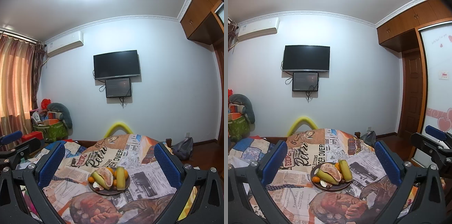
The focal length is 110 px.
Q1. Of the dark round plate located at (331, 187) and the yellow foam arch located at (303, 118), which sits deeper in the scene? Format: JSON
A1. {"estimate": "yellow foam arch"}

Q2. If I'm looking through this camera, how far away is the newspaper-print cloth located at (303, 195)? In inches, please. No need to be exact. Format: JSON
A2. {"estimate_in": 12}

Q3. The patchwork-covered bed located at (245, 152) vs the surface at (271, 118): is the first one nearer the camera? Format: JSON
A3. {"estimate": true}

Q4. How far do you reckon the surface at (344, 188) is from the surface at (271, 118)? In inches, please. No need to be exact. Format: JSON
A4. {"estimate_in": 62}

Q5. For this image, determine the depth of the surface at (326, 187). In inches, please. No need to be exact. Format: JSON
A5. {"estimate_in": 14}

Q6. Checking: how far is the patchwork-covered bed located at (245, 152) from the newspaper-print cloth located at (303, 195)? In inches, please. No need to be exact. Format: JSON
A6. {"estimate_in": 31}

